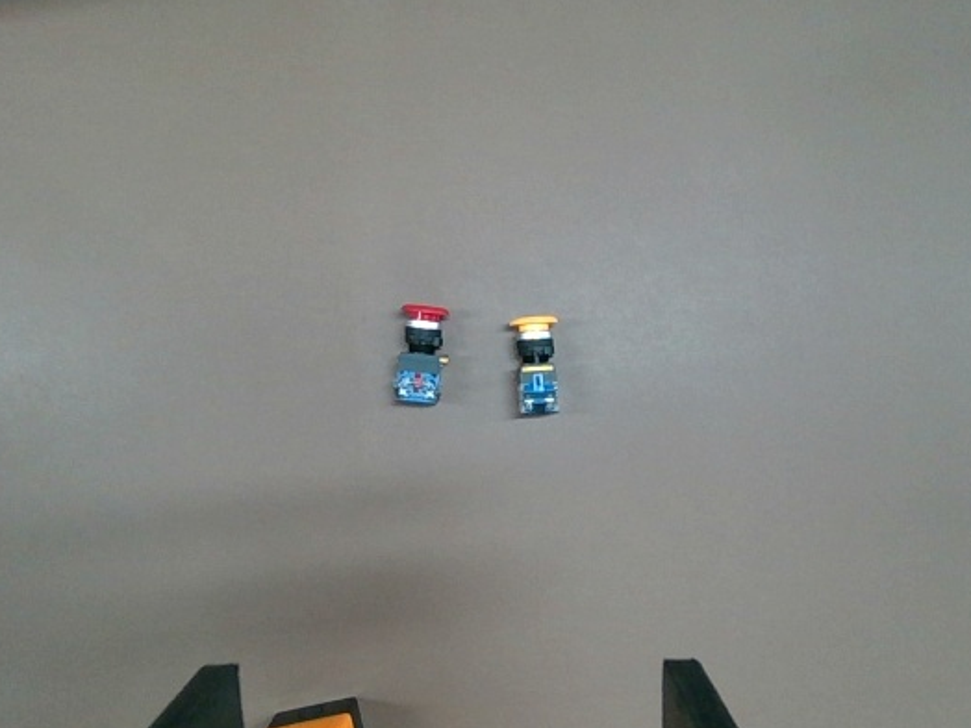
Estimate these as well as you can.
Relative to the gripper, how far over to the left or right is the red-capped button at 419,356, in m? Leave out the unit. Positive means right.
-0.048
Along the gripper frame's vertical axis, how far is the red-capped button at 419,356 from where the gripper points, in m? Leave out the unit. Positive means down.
-0.058
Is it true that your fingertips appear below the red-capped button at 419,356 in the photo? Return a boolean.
true
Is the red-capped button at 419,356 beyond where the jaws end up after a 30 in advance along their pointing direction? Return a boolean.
false
